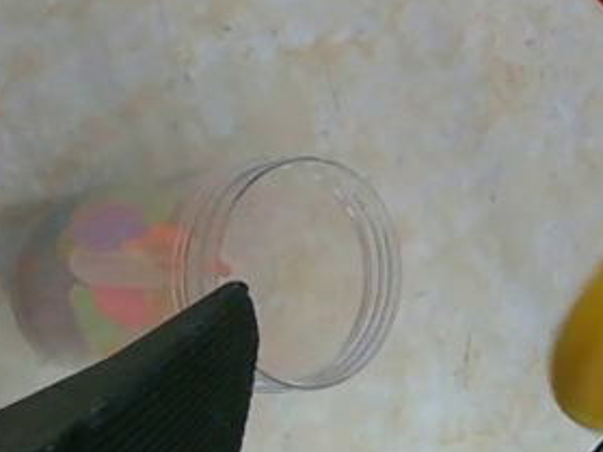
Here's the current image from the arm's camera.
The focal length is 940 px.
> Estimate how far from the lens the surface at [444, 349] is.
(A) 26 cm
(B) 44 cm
B
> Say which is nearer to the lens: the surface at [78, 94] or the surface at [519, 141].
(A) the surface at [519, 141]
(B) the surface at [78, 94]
B
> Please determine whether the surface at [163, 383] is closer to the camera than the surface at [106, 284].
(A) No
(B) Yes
B
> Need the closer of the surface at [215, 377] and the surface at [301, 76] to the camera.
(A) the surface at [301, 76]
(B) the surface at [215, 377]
B
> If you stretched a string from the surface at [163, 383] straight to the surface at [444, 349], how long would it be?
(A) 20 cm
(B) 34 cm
B
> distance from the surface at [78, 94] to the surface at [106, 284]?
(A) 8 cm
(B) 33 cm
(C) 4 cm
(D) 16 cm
A
